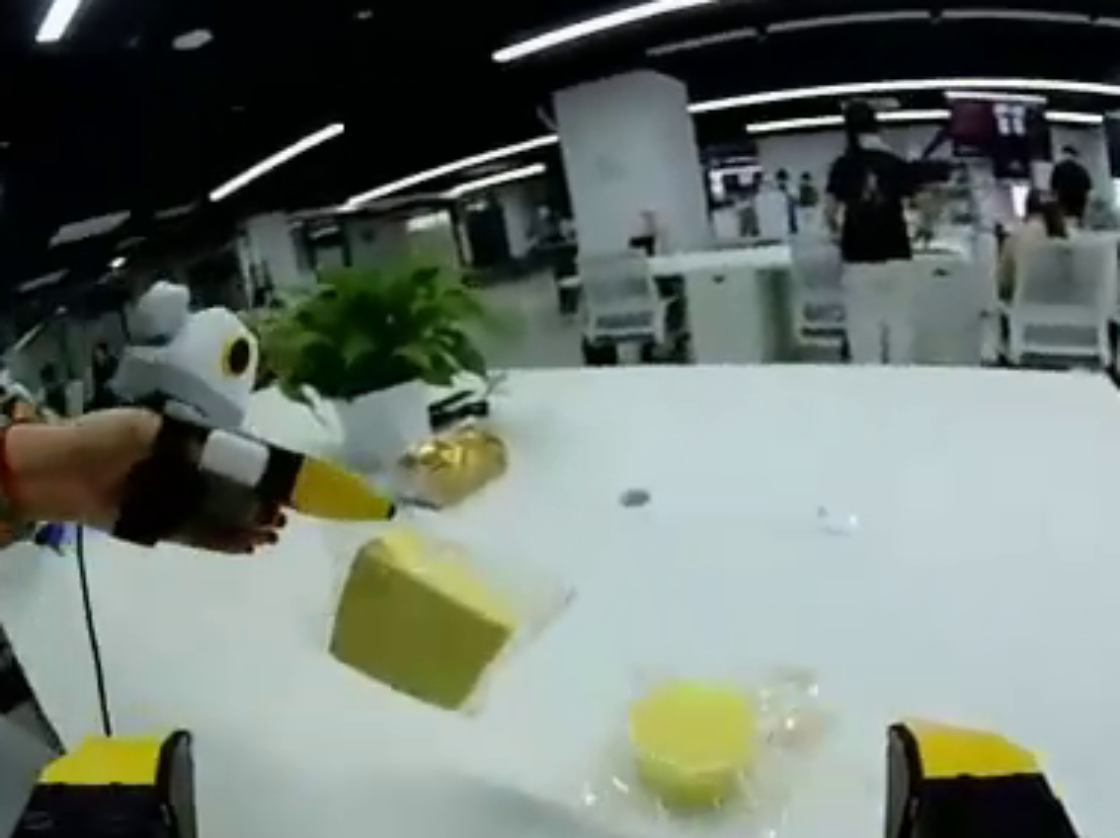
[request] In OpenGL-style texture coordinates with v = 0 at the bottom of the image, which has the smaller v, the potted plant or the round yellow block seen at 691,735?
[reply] The round yellow block
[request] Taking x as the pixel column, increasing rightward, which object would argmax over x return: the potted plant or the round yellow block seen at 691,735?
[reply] The round yellow block
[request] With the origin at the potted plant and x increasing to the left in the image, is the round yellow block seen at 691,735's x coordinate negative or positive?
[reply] Negative
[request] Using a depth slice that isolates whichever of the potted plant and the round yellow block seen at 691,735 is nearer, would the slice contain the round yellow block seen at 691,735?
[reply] Yes
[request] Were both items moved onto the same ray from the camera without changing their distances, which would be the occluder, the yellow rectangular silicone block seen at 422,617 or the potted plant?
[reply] The yellow rectangular silicone block
